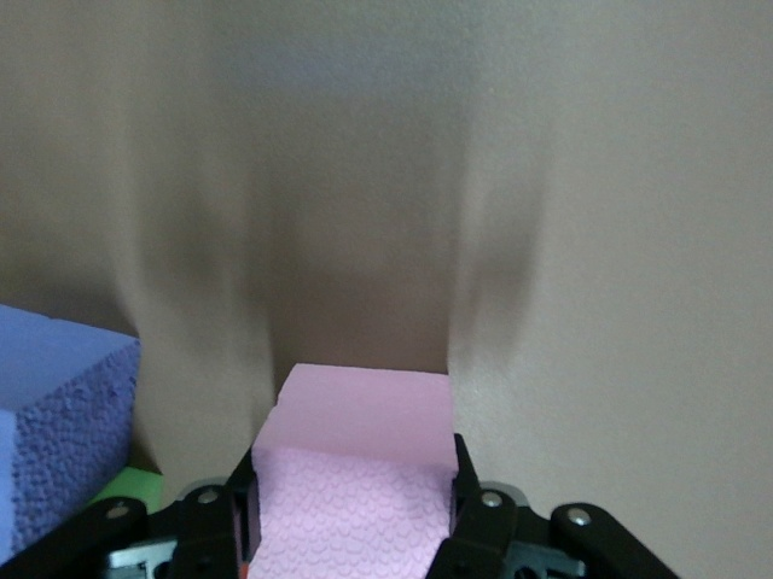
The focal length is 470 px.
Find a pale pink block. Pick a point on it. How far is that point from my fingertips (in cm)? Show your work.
Where the fingertips would meet: pixel (360, 471), depth ≈ 16.4 cm
Pale pink block: pixel (355, 455), depth ≈ 12.9 cm
Ahead = object depth − fingertip depth = 12.9 − 16.4 = -3.5 cm
Right of the fingertips ≈ 0.1 cm
Down from the fingertips ≈ -1.8 cm
Total distance = √(ahead² + right² + down²) = √((-3.5)² + 0.1² + (-1.8)²) = 3.9 cm
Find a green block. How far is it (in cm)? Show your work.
Position in the image: (135, 483)
Edge pixels: (107, 484), (161, 493)
Apparent size = √((161 − 107)² + (493 − 484)²) = 55 px
Physical size ≈ 2.1 cm
Distance = focal length × physical size ÷ apparent size = 470 × 2.1 ÷ 55 = 17.9 cm
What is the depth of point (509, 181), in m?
0.163
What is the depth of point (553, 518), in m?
0.110
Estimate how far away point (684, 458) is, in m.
0.187
